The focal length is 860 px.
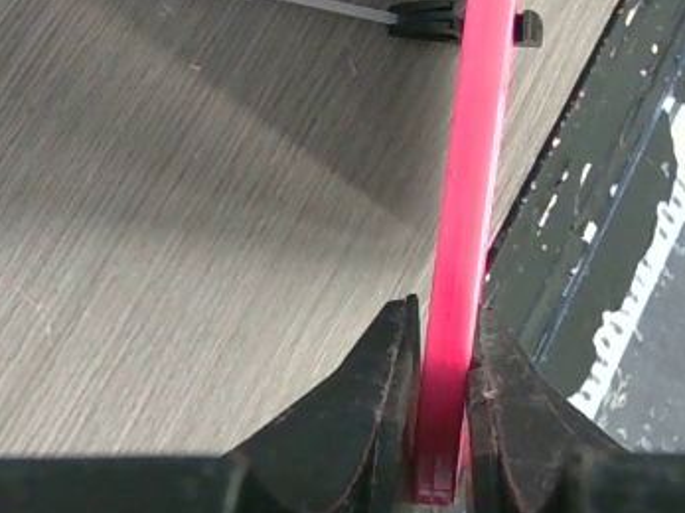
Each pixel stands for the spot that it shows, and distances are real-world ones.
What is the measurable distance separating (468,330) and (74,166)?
228 mm

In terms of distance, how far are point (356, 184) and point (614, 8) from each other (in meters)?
0.19

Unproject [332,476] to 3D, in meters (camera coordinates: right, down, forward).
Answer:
(-0.001, 0.019, 0.075)

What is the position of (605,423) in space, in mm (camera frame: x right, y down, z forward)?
(156, 99, 494)

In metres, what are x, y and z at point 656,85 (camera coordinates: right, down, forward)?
(0.183, -0.099, 0.474)

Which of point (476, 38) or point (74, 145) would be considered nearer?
point (476, 38)

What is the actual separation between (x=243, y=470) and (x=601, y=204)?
457 mm

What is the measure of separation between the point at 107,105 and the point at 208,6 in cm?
5.3

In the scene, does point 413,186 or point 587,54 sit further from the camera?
point 587,54

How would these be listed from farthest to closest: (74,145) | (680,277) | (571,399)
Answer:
(680,277)
(571,399)
(74,145)

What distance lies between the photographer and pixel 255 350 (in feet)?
1.18

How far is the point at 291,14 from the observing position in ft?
1.12

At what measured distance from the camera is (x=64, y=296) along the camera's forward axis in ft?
1.03

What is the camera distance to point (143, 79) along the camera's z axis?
0.31 m

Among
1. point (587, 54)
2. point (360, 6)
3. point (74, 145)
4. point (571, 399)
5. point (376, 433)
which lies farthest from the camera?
point (571, 399)

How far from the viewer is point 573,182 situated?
45.0cm

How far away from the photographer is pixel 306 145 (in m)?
0.35

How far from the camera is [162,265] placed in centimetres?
33.0

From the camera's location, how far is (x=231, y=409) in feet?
1.17

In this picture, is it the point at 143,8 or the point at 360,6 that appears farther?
the point at 360,6

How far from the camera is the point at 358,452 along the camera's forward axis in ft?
0.27

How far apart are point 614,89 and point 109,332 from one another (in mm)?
294
